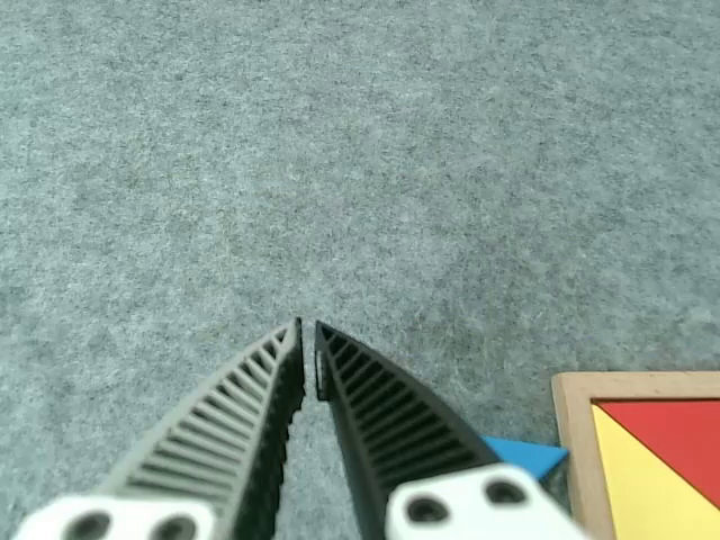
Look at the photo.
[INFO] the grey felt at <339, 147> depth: 248 mm.
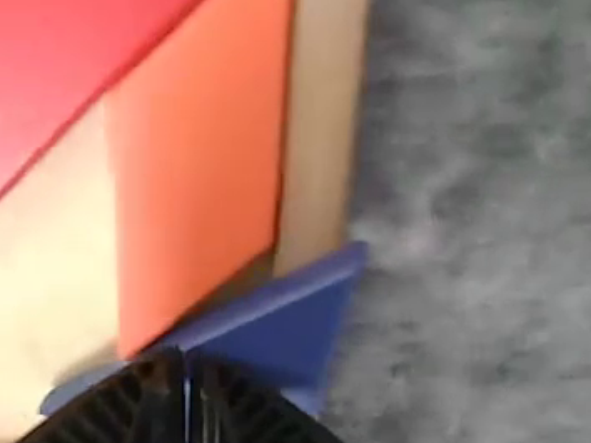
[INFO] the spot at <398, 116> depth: 120 mm.
